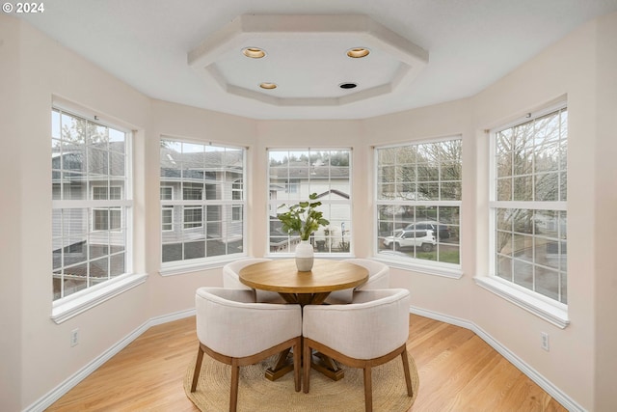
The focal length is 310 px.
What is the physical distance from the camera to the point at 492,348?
9.07 feet

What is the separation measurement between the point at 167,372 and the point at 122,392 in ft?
1.00

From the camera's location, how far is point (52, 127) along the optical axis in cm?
223

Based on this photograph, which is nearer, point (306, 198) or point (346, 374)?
point (346, 374)

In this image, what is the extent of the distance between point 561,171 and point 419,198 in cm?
150

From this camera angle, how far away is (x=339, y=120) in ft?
12.9

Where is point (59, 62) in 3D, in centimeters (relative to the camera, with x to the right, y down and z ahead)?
(-173, -100, 212)

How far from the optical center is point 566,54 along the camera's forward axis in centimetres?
201

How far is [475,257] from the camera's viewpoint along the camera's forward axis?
3127 millimetres

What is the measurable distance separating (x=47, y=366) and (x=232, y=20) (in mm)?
2520

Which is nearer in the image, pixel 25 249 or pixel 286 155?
pixel 25 249

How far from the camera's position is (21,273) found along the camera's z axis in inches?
73.6

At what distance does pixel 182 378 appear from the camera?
229 centimetres

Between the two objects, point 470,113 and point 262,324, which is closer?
point 262,324

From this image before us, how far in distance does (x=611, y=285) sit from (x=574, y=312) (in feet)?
0.98

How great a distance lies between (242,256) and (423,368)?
244 cm

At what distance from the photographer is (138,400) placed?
80.5 inches

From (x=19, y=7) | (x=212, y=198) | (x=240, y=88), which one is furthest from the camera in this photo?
(x=212, y=198)

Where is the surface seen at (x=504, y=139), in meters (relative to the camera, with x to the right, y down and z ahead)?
(1.84, -0.62, 2.87)

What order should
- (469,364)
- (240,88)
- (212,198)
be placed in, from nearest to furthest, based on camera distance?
(469,364) → (240,88) → (212,198)

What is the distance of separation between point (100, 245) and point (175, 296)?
1.04 meters

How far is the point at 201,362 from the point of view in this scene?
2.09 m

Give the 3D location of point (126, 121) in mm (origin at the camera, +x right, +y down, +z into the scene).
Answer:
(-1691, -789, 2854)
